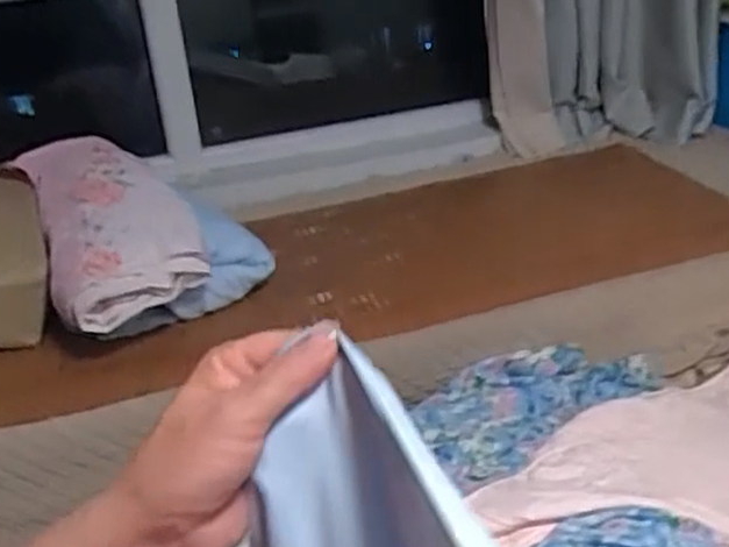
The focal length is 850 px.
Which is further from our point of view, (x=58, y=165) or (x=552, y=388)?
(x=58, y=165)

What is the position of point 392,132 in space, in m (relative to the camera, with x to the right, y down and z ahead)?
(0.070, -0.352, 2.104)

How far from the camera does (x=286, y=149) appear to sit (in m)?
2.024

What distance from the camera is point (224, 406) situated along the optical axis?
0.366 m

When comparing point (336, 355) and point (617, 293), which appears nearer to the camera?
point (336, 355)

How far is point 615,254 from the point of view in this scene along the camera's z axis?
1685mm

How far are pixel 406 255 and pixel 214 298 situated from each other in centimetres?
42.4

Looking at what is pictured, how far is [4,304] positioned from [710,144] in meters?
1.481

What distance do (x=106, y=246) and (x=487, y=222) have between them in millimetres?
813

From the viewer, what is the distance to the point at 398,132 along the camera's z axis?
2121 millimetres

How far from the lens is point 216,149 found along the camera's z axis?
2.031m

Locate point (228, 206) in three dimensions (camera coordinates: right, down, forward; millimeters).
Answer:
(-289, -142, 1805)

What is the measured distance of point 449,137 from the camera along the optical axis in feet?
6.792

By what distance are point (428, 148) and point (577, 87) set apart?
1.272 ft

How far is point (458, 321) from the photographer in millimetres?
1444

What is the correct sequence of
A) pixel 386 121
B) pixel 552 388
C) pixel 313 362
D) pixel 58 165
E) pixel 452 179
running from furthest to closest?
pixel 386 121, pixel 452 179, pixel 58 165, pixel 552 388, pixel 313 362

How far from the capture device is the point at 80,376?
1.408 metres

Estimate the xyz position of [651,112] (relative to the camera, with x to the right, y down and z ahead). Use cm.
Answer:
(70.2, -39.4, 205.9)

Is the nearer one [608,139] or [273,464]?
[273,464]

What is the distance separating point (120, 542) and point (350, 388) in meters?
0.122

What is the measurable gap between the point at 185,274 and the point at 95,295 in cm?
13.4

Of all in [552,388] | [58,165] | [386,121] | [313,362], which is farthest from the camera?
[386,121]

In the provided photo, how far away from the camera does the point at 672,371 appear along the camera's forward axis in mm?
1545
